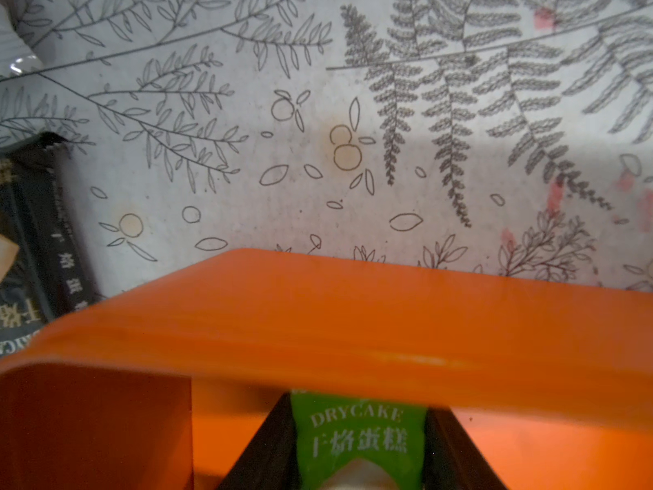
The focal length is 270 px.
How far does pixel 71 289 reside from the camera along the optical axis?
0.331ft

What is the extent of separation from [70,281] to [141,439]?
5.4 cm

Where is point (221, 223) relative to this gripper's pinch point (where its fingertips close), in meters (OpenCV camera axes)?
(-0.045, -0.058, 0.004)

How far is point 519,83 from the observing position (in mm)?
75

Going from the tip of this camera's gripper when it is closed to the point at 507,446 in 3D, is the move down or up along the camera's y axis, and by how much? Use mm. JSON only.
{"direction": "down", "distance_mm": 18}

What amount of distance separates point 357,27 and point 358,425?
103 millimetres

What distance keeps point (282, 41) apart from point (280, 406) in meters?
0.099

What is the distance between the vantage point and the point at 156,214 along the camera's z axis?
0.102 meters

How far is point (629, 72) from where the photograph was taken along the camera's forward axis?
7.0 cm

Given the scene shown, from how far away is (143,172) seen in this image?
10.0 centimetres

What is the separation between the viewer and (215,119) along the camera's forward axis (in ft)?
0.303

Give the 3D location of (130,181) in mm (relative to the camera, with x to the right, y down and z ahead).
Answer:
(-65, -20, 101)

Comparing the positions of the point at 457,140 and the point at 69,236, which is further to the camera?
the point at 69,236

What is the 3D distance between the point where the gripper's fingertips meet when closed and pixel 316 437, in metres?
0.026

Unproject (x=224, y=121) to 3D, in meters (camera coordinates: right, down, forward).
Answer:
(-0.032, -0.037, 0.092)

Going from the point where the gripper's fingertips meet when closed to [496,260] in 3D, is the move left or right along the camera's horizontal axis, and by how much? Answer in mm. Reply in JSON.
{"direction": "right", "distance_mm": 45}

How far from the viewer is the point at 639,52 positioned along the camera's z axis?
2.71 inches

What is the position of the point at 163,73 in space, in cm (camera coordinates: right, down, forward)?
(-5.0, -5.0, 9.3)

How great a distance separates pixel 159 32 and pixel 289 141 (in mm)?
49

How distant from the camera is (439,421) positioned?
73mm

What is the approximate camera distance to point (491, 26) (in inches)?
2.93

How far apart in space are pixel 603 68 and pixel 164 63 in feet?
0.428

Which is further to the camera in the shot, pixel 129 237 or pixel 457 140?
pixel 129 237

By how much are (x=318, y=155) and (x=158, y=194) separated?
2.21 inches
